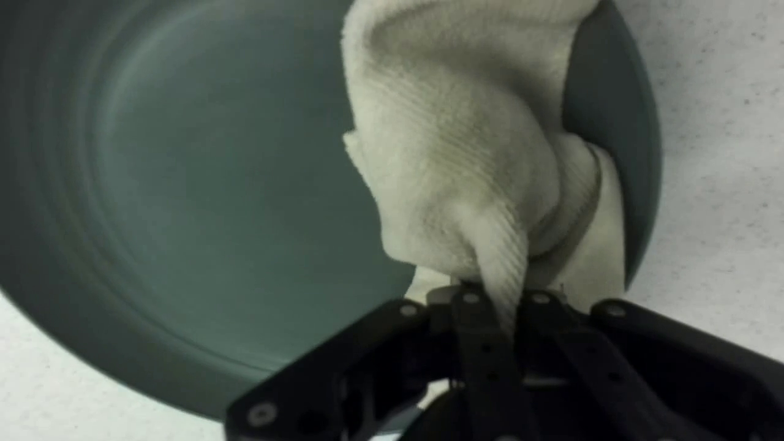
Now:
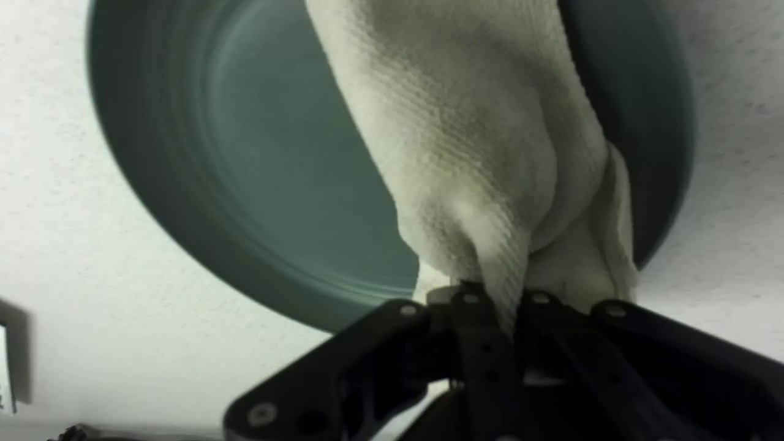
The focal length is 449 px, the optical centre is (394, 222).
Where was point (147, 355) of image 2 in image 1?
out of view
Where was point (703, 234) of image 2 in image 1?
hidden
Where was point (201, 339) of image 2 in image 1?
out of view
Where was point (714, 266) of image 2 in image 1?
hidden
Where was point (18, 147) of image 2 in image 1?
out of view
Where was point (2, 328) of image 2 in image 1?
out of view
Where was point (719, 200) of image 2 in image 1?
hidden
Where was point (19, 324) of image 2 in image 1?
out of view
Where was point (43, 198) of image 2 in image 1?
out of view
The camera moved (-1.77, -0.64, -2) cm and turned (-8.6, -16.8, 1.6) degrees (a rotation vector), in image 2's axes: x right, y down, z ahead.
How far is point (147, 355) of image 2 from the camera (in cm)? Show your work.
In image 1: out of view, so can't triangulate
Estimated depth ≈ 48.3 cm
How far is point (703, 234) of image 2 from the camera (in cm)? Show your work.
In image 1: hidden, so can't triangulate
Estimated depth ≈ 22.0 cm
